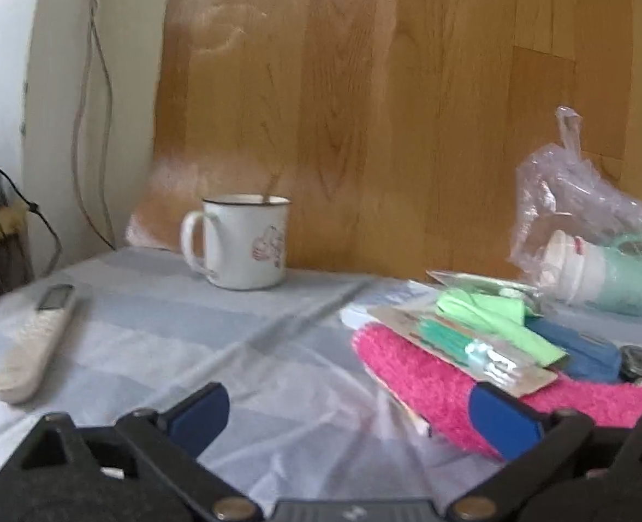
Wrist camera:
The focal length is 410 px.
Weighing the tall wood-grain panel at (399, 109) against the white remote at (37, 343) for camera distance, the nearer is the white remote.
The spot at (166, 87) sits 21.9 inches from the camera.
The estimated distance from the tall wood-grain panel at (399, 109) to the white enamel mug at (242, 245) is 10.6 inches.
